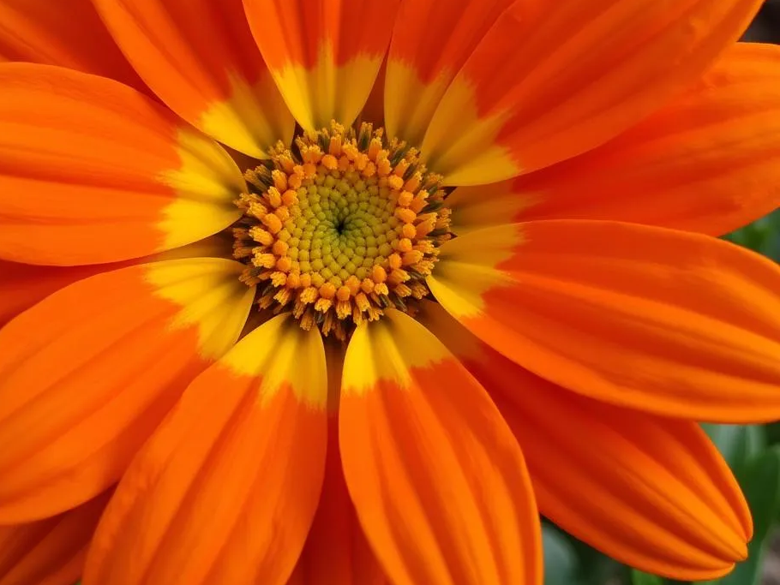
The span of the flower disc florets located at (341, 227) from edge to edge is 2.1 centimetres.
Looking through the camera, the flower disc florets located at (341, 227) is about 14.6 centimetres away.
